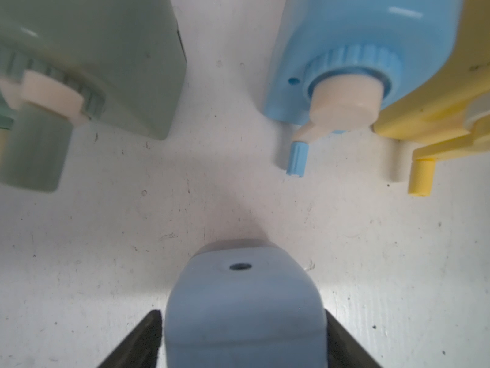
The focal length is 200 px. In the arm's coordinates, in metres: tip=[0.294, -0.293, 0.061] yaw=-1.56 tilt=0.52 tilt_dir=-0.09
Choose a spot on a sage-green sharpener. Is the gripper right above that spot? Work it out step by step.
Sage-green sharpener: pixel (75, 48)
Where the gripper would land: (224, 278)
Error right in the image ≈ -0.046 m
Error up in the image ≈ 0.090 m
Image right, in the arm's axes = (cos(yaw), sin(yaw)) = (cos(-1.56), sin(-1.56)) = (0.011, -1.000)
Image up, in the arm's axes = (-sin(yaw), cos(yaw)) = (1.000, 0.011)
Move = error right × image right + error up × image up = -0.046 × (0.011, -1.000) + 0.090 × (1.000, 0.011) = (0.089, 0.047) m
New position = tip + move = (0.294, -0.293) + (0.089, 0.047) = (0.383, -0.246) m
Distance to move = √(0.089² + 0.047²) = 0.101 m
Lined up (within 0.02 m)? 0.101 ≥ 0.02, so no
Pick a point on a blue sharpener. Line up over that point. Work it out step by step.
Blue sharpener: pixel (361, 48)
Where the gripper would land: (224, 278)
Error right in the image ≈ 0.043 m
Error up in the image ≈ 0.097 m
Image right, in the arm's axes = (cos(yaw), sin(yaw)) = (cos(-1.56), sin(-1.56)) = (0.011, -1.000)
Image up, in the arm's axes = (-sin(yaw), cos(yaw)) = (1.000, 0.011)
Move = error right × image right + error up × image up = 0.043 × (0.011, -1.000) + 0.097 × (1.000, 0.011) = (0.097, -0.042) m
New position = tip + move = (0.294, -0.293) + (0.097, -0.042) = (0.391, -0.335) m
Distance to move = √(0.097² + (-0.042)²) = 0.106 m
Lined up to begin with (within 0.02 m)? 0.106 ≥ 0.02, so no
